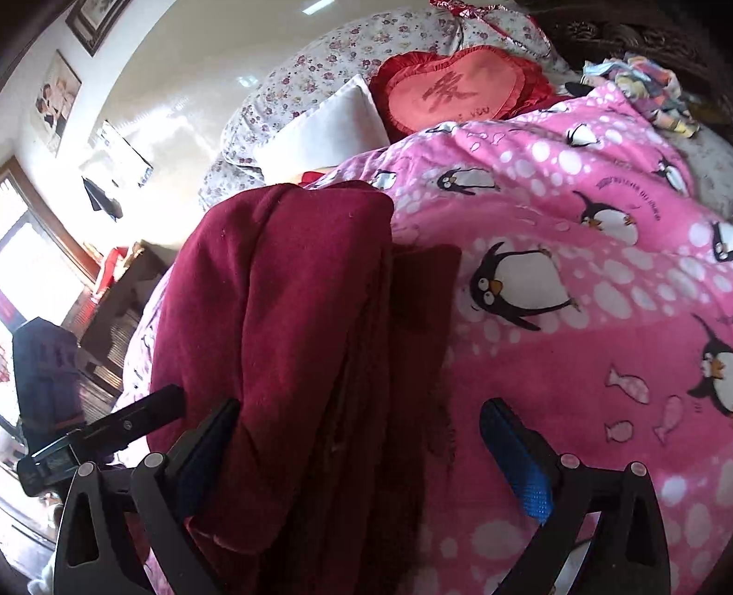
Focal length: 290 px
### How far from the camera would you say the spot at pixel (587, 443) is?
71 mm

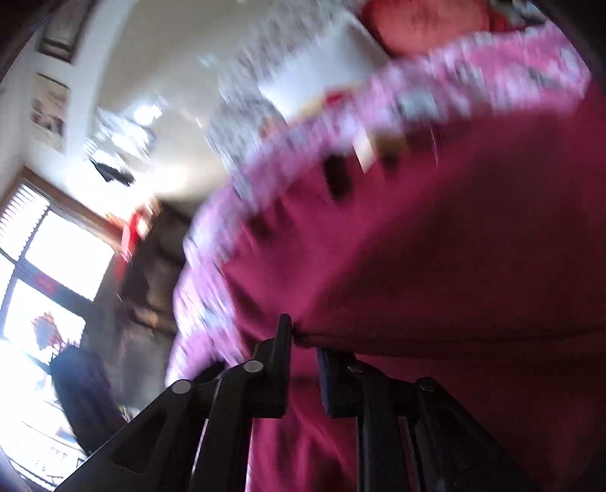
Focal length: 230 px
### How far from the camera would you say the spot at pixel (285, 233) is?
216 mm

